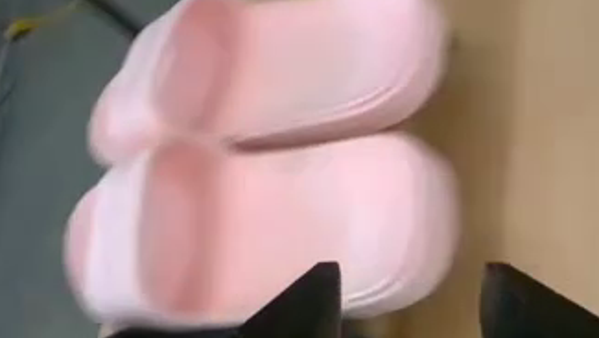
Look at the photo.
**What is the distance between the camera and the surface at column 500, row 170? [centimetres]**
The camera is 30.3 centimetres from the surface at column 500, row 170.

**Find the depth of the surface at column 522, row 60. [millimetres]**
Looks like 321 millimetres.

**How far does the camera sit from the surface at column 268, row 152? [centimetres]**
That's 30.7 centimetres.

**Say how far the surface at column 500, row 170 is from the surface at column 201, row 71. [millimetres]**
roughly 178 millimetres

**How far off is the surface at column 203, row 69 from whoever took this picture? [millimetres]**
It's 357 millimetres away.

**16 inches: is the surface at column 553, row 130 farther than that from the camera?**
no

